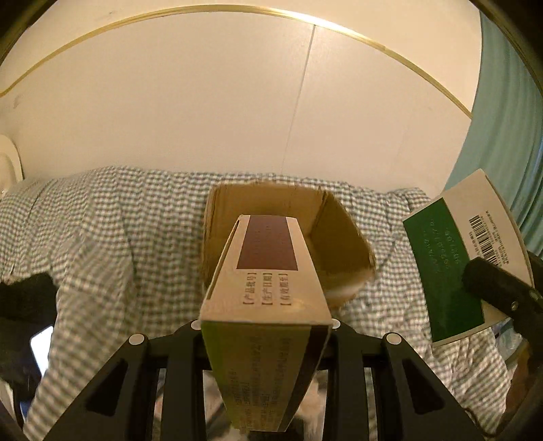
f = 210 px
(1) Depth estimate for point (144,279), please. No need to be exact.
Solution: Somewhere near 35 centimetres.
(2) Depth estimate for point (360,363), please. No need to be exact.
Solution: Somewhere near 6 centimetres.
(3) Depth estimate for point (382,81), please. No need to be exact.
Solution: Somewhere near 40 centimetres.
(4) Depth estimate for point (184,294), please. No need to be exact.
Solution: Somewhere near 35 centimetres.
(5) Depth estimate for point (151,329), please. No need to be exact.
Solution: Somewhere near 29 centimetres.
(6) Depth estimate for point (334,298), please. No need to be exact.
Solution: Somewhere near 32 centimetres.
